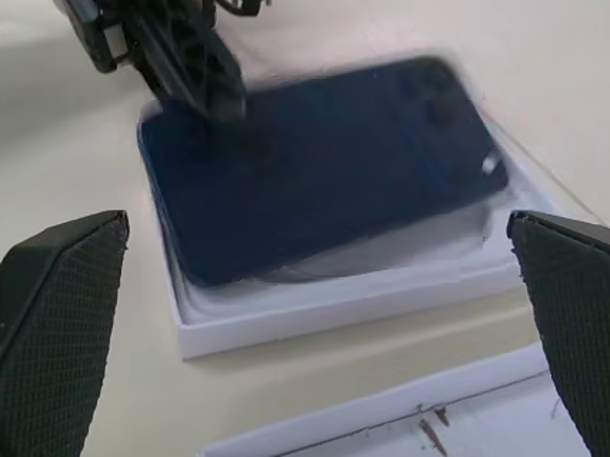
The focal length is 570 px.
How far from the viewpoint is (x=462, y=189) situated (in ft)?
0.874

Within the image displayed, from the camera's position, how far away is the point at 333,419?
0.199 meters

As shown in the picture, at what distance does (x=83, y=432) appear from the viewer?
0.079 metres

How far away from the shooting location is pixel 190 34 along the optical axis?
0.211 meters

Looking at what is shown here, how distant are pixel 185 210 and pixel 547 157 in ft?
0.666

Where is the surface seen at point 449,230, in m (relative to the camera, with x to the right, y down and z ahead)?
(0.065, 0.001, 0.262)

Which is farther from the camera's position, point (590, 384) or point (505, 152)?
point (505, 152)

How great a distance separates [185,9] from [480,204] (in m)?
0.161

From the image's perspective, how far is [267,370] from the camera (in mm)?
213

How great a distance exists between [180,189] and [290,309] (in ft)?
0.227

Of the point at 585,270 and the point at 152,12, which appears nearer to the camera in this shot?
the point at 585,270

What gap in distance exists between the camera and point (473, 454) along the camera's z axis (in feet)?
0.663

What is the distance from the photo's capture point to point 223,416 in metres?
0.199

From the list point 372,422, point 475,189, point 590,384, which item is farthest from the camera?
point 475,189

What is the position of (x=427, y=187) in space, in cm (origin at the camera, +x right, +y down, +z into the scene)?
(5.6, -1.9, 26.0)

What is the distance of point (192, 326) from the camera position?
20.5cm

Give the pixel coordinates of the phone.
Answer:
(319, 163)
